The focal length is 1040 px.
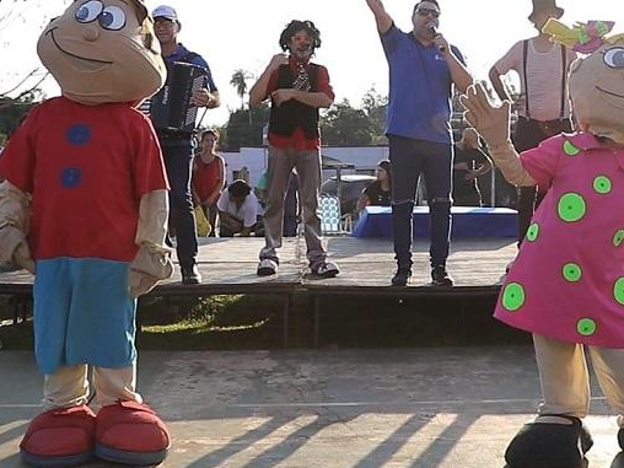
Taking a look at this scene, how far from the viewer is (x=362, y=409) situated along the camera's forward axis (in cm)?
501

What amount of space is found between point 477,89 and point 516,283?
31.1 inches

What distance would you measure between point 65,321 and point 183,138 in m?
2.13

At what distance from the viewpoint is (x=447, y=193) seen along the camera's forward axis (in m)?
6.32

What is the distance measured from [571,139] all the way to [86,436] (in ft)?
7.53

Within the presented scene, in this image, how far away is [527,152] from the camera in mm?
4249

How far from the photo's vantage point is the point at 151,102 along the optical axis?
6.05 m

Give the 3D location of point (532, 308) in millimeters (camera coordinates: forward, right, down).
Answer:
(4062, 866, 294)

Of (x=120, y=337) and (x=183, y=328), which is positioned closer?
(x=120, y=337)

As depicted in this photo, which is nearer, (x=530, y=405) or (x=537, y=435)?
(x=537, y=435)

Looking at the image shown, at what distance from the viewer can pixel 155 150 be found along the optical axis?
431cm

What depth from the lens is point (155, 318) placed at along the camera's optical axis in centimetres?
818

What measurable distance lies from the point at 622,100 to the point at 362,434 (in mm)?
1800

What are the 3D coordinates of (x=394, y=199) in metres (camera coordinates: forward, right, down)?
(6.38, 0.51, -0.21)

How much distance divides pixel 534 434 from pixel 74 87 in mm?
2283

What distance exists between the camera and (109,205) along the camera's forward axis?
419cm

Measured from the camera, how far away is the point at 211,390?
5.47 metres

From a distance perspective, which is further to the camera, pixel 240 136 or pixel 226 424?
pixel 240 136

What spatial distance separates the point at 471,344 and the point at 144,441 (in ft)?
10.4

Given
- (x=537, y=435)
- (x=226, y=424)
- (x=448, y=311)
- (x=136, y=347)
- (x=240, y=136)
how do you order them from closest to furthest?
(x=537, y=435), (x=226, y=424), (x=136, y=347), (x=448, y=311), (x=240, y=136)

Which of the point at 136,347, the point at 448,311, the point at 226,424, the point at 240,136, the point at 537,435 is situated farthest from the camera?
the point at 240,136

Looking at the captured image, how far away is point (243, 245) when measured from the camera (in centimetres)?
972

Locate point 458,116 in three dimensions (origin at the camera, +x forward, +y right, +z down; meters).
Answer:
(10.44, 1.48, -1.19)
